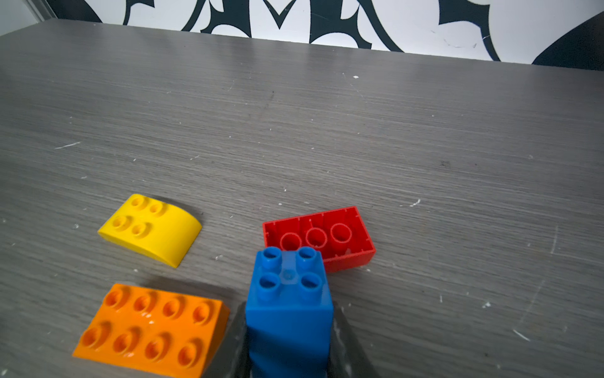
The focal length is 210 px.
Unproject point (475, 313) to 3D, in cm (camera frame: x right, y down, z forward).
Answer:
(10.3, 6.4, 11.8)

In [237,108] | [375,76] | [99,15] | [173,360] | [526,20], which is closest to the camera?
[173,360]

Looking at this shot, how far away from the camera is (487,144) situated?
0.670 feet

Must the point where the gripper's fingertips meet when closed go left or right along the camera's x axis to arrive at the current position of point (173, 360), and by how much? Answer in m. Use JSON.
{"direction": "left", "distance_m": 0.051}

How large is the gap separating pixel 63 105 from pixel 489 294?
46.3cm

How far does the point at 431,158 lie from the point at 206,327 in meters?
0.213

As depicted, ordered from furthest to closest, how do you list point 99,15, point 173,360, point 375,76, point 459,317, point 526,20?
point 99,15 → point 526,20 → point 375,76 → point 459,317 → point 173,360

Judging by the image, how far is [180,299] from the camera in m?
0.108

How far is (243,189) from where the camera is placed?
0.177 metres

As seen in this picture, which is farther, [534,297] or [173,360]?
[534,297]

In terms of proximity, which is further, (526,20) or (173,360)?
(526,20)

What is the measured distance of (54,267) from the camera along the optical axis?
0.141 meters

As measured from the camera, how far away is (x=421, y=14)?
0.358m

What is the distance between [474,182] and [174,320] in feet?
0.755

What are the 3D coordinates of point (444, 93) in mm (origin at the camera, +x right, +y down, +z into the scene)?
(195, -116, 268)

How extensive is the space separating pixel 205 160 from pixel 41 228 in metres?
0.127

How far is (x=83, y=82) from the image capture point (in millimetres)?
312

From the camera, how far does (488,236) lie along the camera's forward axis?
14.6cm

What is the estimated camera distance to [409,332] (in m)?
0.113

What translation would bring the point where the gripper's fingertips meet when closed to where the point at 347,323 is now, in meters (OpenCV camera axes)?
(0.020, -0.005, -0.018)

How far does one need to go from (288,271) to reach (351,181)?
115 mm

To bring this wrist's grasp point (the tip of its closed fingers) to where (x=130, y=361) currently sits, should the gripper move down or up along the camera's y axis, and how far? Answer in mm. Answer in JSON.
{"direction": "down", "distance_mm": 18}

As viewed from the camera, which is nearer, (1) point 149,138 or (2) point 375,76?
(1) point 149,138

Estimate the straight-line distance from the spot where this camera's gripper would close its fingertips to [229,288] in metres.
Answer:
0.050

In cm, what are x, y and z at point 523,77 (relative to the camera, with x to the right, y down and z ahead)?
(31.9, -14.5, 29.0)

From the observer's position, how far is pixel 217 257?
0.140 m

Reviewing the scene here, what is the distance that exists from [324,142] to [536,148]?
200 millimetres
